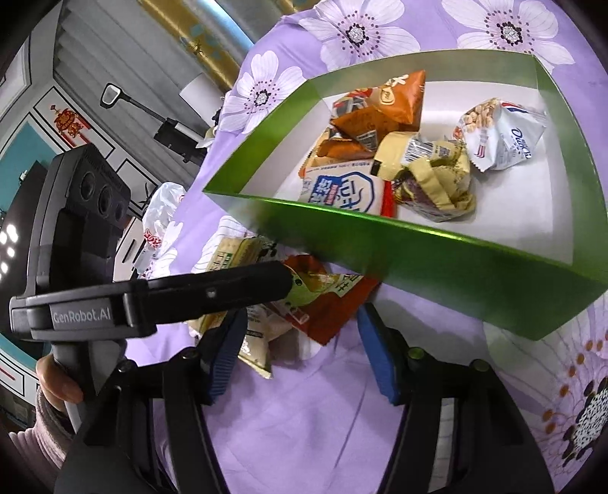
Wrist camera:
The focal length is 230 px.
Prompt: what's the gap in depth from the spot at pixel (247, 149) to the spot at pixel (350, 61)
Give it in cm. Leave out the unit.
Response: 12.4

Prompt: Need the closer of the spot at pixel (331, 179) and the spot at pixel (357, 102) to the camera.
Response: spot at pixel (357, 102)

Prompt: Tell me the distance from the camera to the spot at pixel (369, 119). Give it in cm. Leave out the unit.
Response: 11.7

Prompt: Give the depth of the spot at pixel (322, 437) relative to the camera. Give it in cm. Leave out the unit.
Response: 9.8

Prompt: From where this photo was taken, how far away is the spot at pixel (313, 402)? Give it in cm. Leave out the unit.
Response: 11.4

